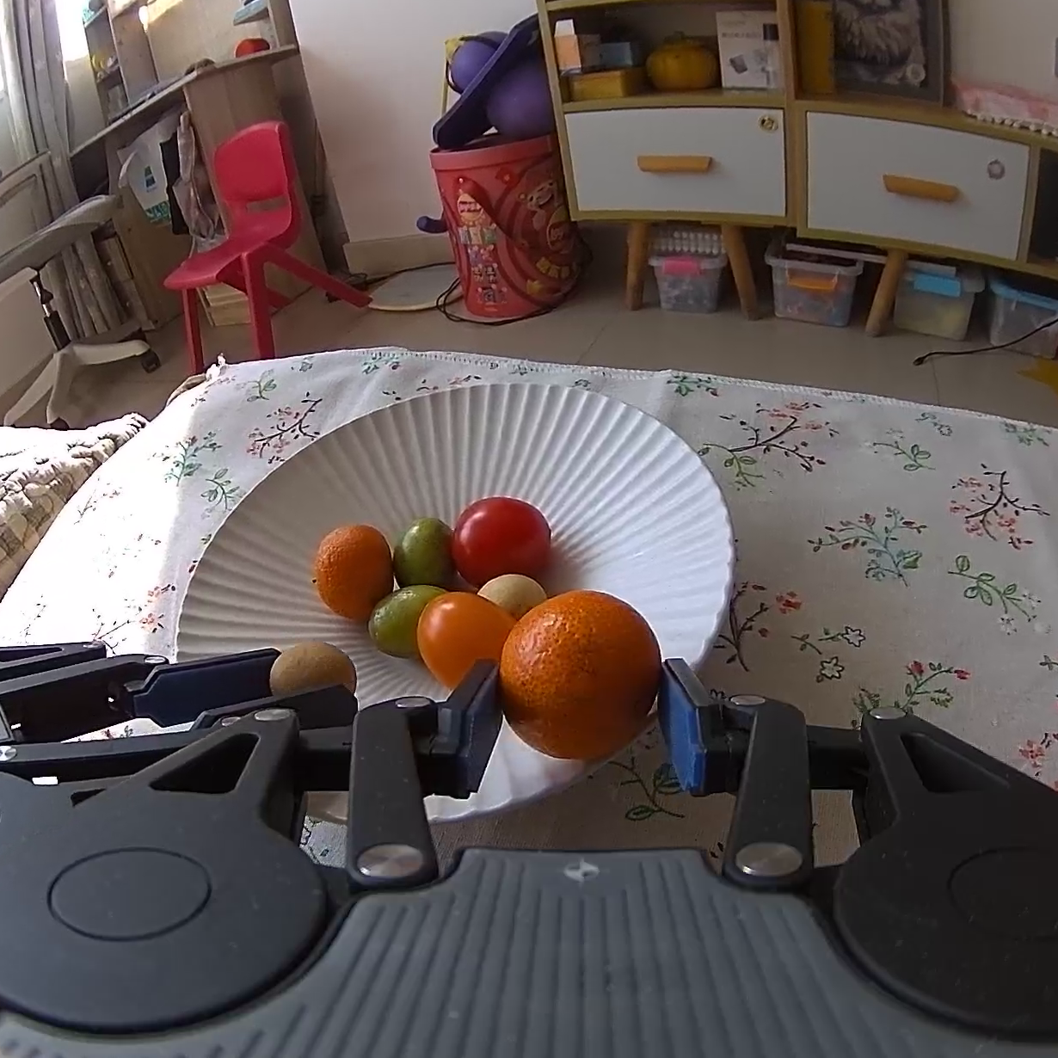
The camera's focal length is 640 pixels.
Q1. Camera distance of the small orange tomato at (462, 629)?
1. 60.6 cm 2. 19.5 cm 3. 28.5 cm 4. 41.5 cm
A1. 2

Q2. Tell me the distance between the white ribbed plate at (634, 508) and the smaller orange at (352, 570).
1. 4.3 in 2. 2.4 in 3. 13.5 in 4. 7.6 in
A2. 1

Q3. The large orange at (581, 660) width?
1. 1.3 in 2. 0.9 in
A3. 1

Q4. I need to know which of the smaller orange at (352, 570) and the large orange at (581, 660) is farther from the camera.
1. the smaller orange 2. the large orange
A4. 1

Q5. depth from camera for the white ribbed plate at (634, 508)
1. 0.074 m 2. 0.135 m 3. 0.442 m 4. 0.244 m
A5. 4

